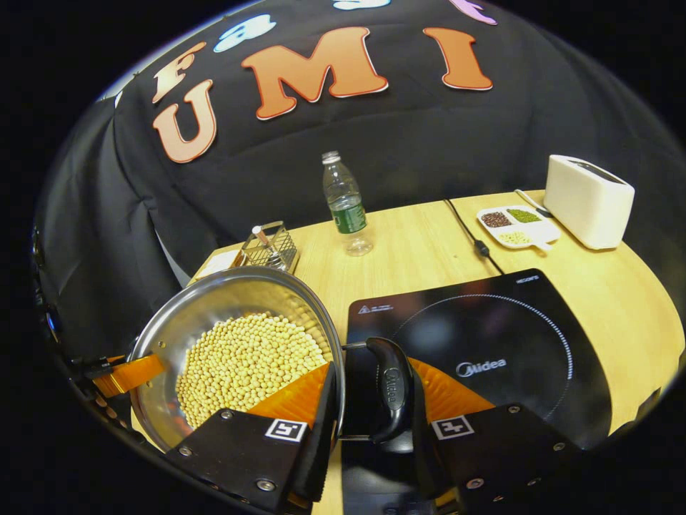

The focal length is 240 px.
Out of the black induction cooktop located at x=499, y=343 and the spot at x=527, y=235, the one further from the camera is the spot at x=527, y=235.
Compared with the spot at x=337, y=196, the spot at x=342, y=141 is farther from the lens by 5.7 in.
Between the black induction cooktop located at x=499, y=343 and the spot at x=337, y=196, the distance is 13.4 in.
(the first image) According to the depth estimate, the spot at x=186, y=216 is 25.5 in from the camera.
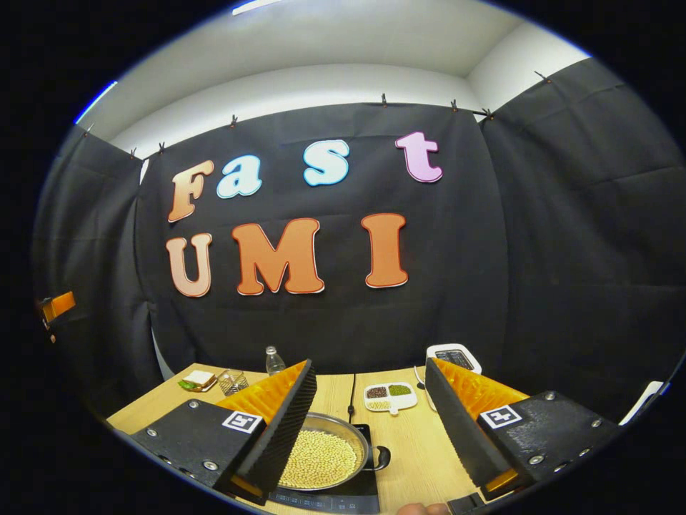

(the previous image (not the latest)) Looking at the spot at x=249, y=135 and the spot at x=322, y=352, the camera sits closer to the spot at x=322, y=352.
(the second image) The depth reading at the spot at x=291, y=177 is 33.0 in.
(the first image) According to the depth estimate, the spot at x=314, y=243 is 21.8 in from the camera.
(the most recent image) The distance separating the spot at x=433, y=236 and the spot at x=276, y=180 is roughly 26.0 in.
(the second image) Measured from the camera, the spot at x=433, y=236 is 31.8 in away.
